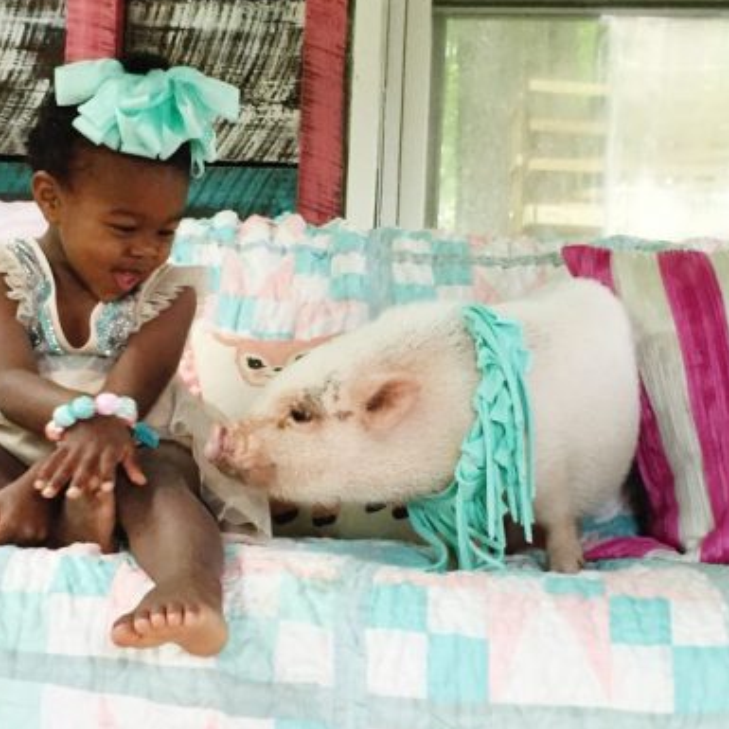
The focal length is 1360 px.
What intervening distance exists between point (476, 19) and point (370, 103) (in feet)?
0.84

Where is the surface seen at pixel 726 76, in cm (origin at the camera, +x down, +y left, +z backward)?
(-51, -64, -244)

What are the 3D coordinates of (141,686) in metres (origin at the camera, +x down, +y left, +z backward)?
(0.27, 0.18, -1.12)

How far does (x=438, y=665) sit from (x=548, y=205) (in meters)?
1.47

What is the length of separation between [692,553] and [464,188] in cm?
113

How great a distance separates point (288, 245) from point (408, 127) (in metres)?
0.71

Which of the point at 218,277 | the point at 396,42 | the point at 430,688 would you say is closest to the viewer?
the point at 430,688

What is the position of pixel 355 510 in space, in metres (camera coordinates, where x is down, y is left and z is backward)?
(0.17, 0.01, -1.60)

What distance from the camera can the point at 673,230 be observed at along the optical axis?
8.07 ft

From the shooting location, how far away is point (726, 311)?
1.56 meters

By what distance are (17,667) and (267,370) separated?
0.64 metres

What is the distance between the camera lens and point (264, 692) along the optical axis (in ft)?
3.65

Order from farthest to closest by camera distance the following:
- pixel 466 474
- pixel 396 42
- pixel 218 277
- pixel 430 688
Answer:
pixel 396 42
pixel 218 277
pixel 466 474
pixel 430 688

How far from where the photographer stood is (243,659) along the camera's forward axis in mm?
1118

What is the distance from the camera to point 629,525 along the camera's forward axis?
1618mm

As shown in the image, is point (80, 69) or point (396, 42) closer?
point (80, 69)

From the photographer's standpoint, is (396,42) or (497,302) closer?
(497,302)

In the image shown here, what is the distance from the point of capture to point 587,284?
1.59 meters

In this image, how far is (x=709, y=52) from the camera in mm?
2431

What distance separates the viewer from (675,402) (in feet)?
5.03

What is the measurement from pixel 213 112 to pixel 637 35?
1.16 m

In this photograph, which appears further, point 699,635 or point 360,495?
point 360,495

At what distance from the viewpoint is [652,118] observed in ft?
8.03
